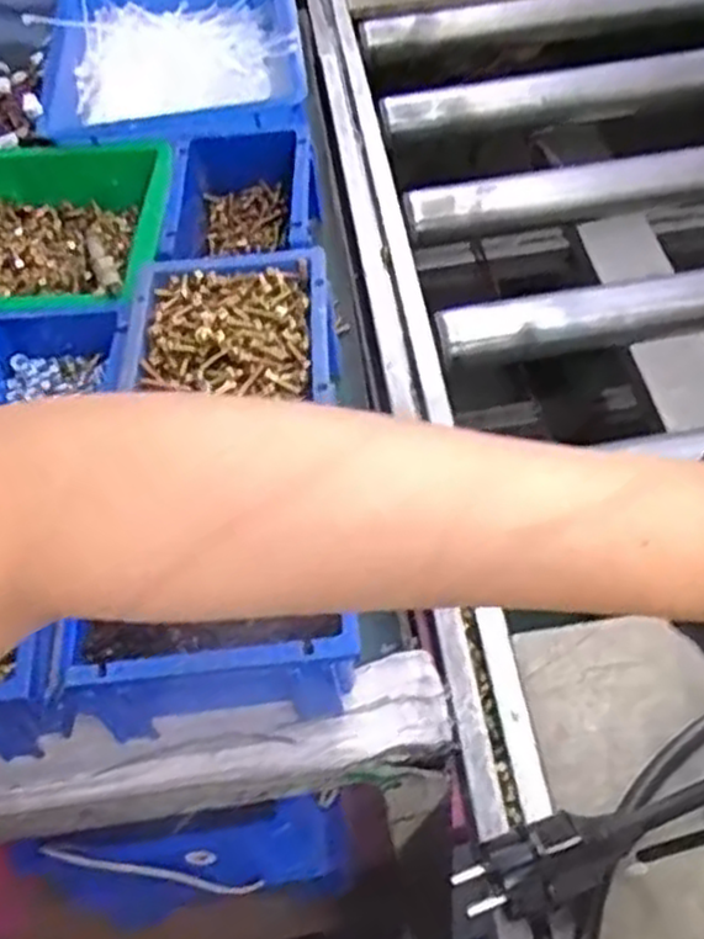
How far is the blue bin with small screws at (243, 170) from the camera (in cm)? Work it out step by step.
Edges: (167, 205), (319, 205)
Actual size ≈ 11.1 cm
Size in pixels = 319 - 167 = 152 px
Focal length ≈ 890 px
Distance = focal length · actual size / size in pixels = 890 · 11.1 / 152 = 65.0 cm
